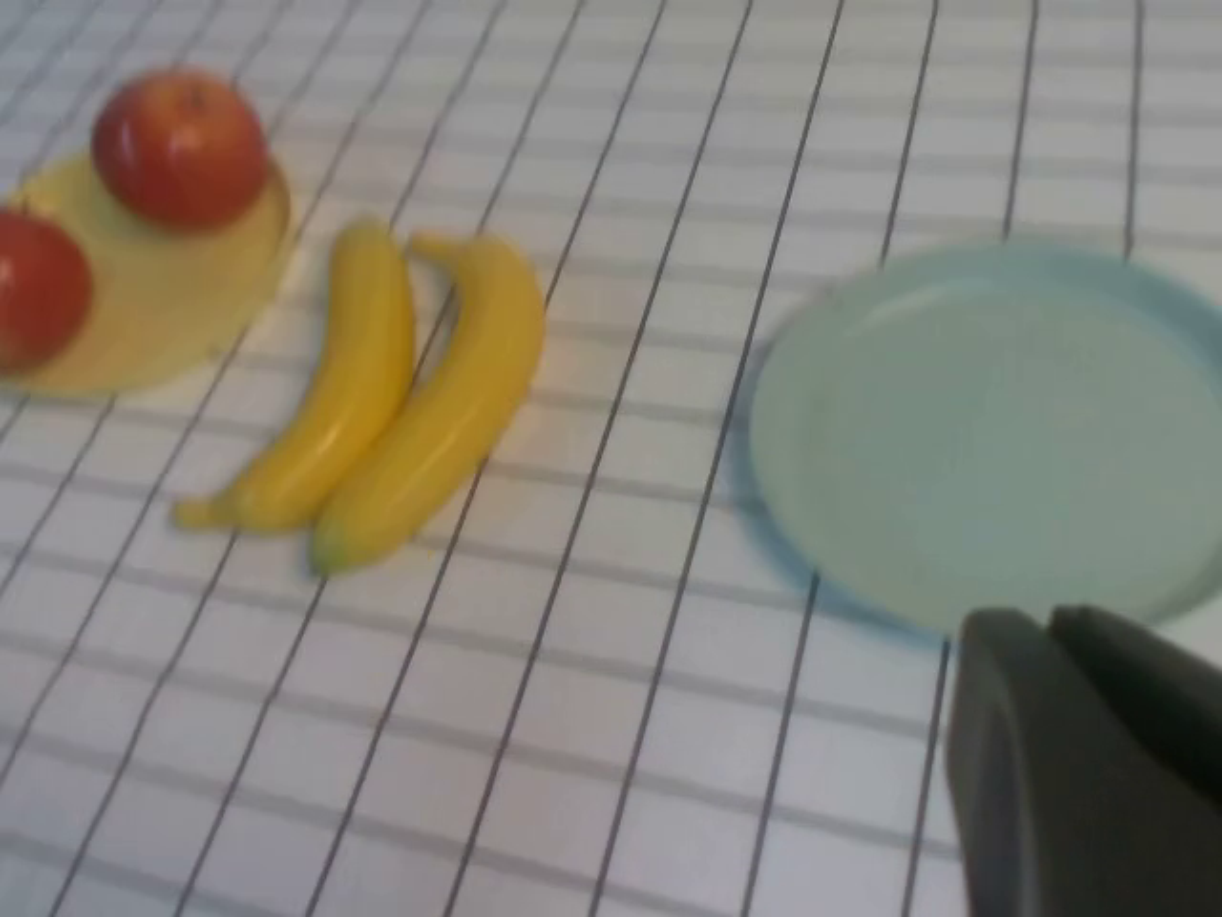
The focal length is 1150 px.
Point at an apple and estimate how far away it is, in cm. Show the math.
Location: (180, 148)
Endpoints: (125, 205), (237, 93)
Span in pixels = √((237 - 125)² + (205 - 93)²) = 158 px
Physical span ≈ 7.9 cm
Depth = focal length × physical span / span in pixels = 1150 × 7.9 / 158 = 57.5 cm
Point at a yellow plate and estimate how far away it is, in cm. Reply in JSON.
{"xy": [176, 297], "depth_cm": 60.2}
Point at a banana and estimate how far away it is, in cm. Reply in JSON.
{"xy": [363, 377], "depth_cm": 48.9}
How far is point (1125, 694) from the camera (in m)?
0.097
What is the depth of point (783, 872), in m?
0.379
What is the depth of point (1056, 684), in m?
0.098
